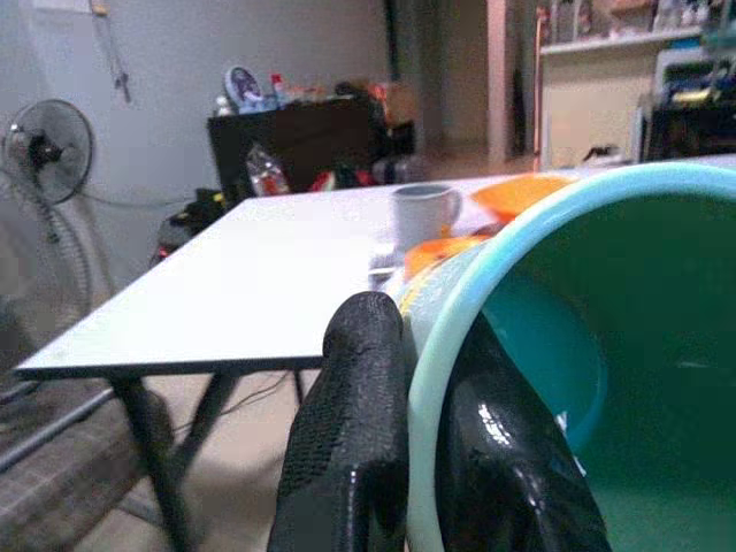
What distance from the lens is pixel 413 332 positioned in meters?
0.075

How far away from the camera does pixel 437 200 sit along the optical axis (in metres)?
0.595

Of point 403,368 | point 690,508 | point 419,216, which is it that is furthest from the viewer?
point 419,216

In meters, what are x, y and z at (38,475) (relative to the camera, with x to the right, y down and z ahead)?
(-0.477, 0.286, 0.672)

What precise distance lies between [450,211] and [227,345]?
32.1cm

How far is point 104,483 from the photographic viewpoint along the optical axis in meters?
0.713

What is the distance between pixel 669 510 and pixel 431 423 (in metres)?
0.076

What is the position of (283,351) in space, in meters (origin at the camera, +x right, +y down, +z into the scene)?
(-0.085, 0.073, 0.461)

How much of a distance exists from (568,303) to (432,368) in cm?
7.8

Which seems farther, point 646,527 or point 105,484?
point 105,484

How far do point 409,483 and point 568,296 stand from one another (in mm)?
83

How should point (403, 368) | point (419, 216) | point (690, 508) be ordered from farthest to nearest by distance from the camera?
point (419, 216) > point (690, 508) > point (403, 368)

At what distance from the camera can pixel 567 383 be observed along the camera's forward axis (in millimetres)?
127

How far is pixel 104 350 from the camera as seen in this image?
20.03 inches

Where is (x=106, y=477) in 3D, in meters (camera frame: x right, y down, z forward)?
(-0.405, 0.309, 0.717)

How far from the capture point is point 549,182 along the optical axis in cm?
66.6

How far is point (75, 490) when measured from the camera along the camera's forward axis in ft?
2.214

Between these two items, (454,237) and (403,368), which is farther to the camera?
(454,237)

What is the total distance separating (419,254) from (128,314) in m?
0.365

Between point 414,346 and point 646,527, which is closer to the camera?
point 414,346

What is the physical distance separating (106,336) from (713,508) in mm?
578

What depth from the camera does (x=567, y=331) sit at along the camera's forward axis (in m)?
0.126

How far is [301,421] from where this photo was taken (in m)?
0.063
